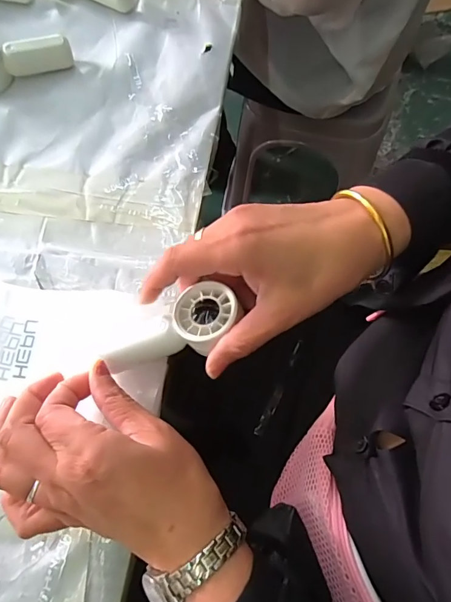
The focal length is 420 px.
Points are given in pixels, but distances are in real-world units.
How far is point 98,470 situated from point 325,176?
3.911ft

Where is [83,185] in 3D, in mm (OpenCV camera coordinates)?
(-133, -109, 392)

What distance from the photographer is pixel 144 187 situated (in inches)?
15.44

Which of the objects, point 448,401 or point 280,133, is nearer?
point 448,401

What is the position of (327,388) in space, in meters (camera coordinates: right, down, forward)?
(0.105, 0.090, 0.439)

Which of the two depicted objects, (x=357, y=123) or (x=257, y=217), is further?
(x=357, y=123)

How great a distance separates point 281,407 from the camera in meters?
0.449

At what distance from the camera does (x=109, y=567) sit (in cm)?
29.5

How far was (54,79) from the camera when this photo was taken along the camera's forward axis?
435 mm

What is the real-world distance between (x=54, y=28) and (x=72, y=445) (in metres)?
0.456

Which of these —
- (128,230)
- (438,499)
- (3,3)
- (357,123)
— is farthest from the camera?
(357,123)

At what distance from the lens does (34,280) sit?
359 millimetres

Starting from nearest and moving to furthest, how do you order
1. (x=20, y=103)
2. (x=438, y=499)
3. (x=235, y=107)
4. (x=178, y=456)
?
(x=438, y=499), (x=178, y=456), (x=20, y=103), (x=235, y=107)

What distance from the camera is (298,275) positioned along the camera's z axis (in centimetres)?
25.4

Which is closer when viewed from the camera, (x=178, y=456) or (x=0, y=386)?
(x=178, y=456)

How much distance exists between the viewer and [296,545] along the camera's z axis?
0.942 ft

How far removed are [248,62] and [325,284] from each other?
0.585 meters

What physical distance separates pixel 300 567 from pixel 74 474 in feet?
0.525

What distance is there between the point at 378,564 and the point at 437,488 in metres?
0.135

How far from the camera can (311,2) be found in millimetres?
479

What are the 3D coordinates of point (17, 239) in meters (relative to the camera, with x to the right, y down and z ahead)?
(-0.186, -0.055, 0.372)

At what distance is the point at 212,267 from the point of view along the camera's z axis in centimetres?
25.7

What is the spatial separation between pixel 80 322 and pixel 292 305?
17.8cm
